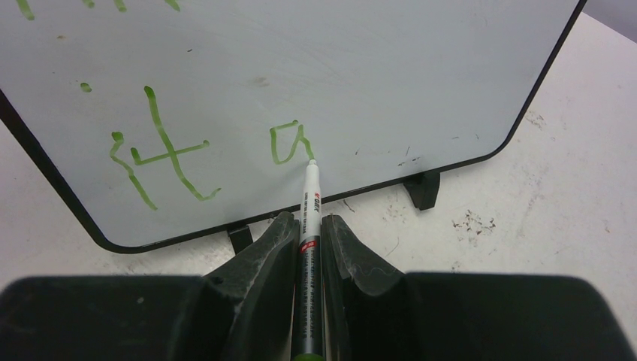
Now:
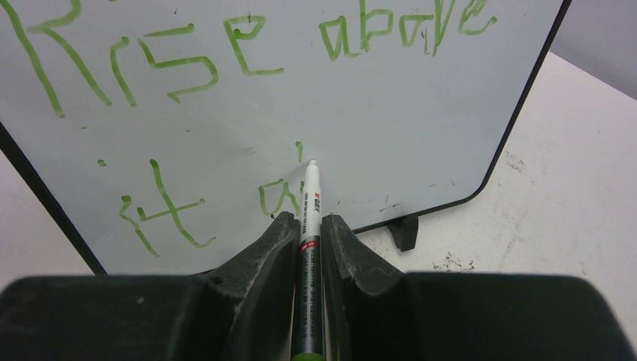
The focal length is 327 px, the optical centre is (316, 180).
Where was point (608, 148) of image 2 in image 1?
[631, 104]
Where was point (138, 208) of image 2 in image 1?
[132, 149]
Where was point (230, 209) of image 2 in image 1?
[238, 154]
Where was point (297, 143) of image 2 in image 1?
[316, 75]
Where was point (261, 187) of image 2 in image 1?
[272, 129]
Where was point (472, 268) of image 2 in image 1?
[493, 226]
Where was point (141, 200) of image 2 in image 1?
[135, 139]
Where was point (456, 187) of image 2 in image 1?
[479, 141]
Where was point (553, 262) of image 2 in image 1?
[575, 220]
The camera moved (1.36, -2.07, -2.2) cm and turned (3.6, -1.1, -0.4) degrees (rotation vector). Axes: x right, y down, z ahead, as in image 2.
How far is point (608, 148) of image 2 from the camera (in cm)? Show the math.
Match in image 1: (631, 104)
Lens distortion: small
Corrected for the turn = (631, 104) rotated by (-3.6, 1.1, 0.4) degrees = (640, 126)
Disparity in x = 640 - 608 = 32 px
Pixels from centre = 640 - 316 = 324 px
Depth = (focal length × move right - pixels from centre × move ahead) / disparity = (327 × 1.36 - 324 × (-2.2)) / 32 = (444.72 - (-712.8)) / 32 = 1157.52 / 32 = 36.2 cm
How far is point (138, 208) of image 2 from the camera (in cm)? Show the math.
Match in image 1: (132, 149)
Lens distortion: small
Corrected for the turn = (132, 149) rotated by (-3.6, 1.1, 0.4) degrees = (141, 169)
Disparity in y = 169 - 208 = -39 px
Pixels from centre = 169 - 180 = -11 px
Depth = (focal length × move down - pixels from centre × move ahead) / disparity = (327 × (-2.07) - (-11) × (-2.2)) / (-39) = (-676.89 - 24.2) / (-39) = -701.09 / (-39) = 18.0 cm
